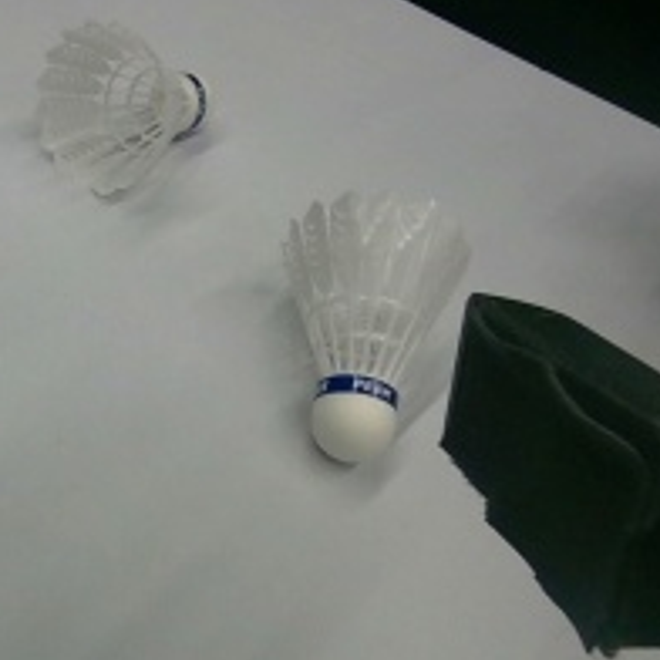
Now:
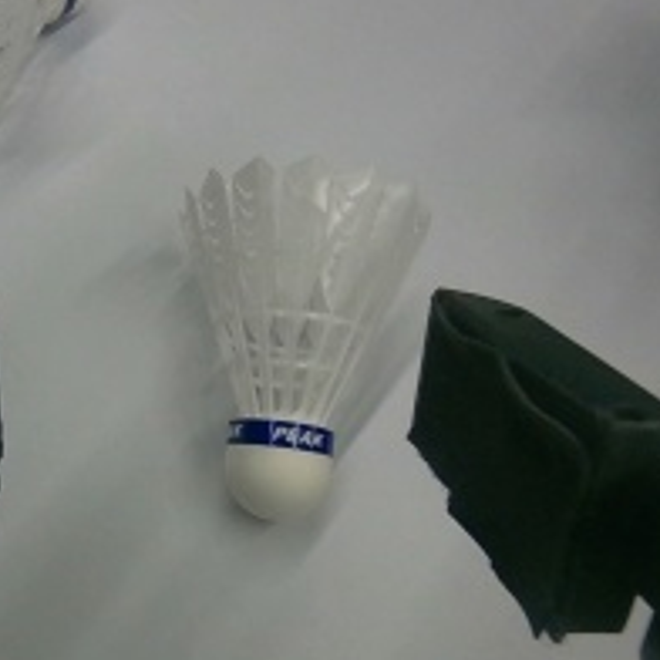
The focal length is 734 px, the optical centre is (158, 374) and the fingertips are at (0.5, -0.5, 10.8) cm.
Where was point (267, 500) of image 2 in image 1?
[345, 440]
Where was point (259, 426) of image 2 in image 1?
[343, 379]
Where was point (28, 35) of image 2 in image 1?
[165, 137]
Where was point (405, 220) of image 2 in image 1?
[453, 246]
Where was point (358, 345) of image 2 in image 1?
[417, 333]
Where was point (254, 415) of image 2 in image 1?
[338, 373]
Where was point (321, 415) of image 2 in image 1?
[391, 377]
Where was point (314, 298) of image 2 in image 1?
[388, 290]
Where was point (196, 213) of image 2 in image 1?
[299, 235]
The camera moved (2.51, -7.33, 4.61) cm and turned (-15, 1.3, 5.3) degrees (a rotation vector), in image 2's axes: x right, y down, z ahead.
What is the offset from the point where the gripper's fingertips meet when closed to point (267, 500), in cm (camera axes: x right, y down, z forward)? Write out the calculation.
Same point in image 1: (345, 440)
Lens distortion: small
Without the rotation = (345, 440) rotated by (15, -1.3, -5.3) degrees = (326, 230)
Disparity in y = 230 - 500 = -270 px
Pixels from centre = 230 - 374 = -144 px
Depth = (focal length × move down - pixels from centre × move ahead) / disparity = (734 × (-7.33) - (-144) × 4.61) / (-270) = (-5380.22 - (-663.84)) / (-270) = -4716.38 / (-270) = 17.5 cm
Right of the camera = (x - centre x) × depth / focal length = (267 - 158) × 17.5 / 734 = 2.6 cm
Down from the camera = (y - centre y) × depth / focal length = (500 - 374) × 17.5 / 734 = 3.0 cm
From the fingertips = (right, down, depth) - fingertips = (2.6, 3.0, 17.5) - (0.5, -0.5, 10.8) = (2.1, 3.5, 6.7) cm
Would the fingertips close on that exact spot? no
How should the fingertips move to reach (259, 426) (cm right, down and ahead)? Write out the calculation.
Same point in image 1: (343, 379)
Lens distortion: small
Without the rotation = (343, 379) rotated by (15, -1.3, -5.3) degrees = (322, 166)
Disparity in y = 166 - 426 = -260 px
Pixels from centre = 166 - 374 = -208 px
Depth = (focal length × move down - pixels from centre × move ahead) / disparity = (734 × (-7.33) - (-208) × 4.61) / (-260) = (-5380.22 - (-958.88)) / (-260) = -4421.34 / (-260) = 17.0 cm
Right of the camera = (x - centre x) × depth / focal length = (259 - 158) × 17.0 / 734 = 2.3 cm
Down from the camera = (y - centre y) × depth / focal length = (426 - 374) × 17.0 / 734 = 1.2 cm
From the fingertips = (right, down, depth) - fingertips = (2.3, 1.2, 17.0) - (0.5, -0.5, 10.8) = (1.8, 1.7, 6.2) cm
Would the fingertips close on that exact spot? no
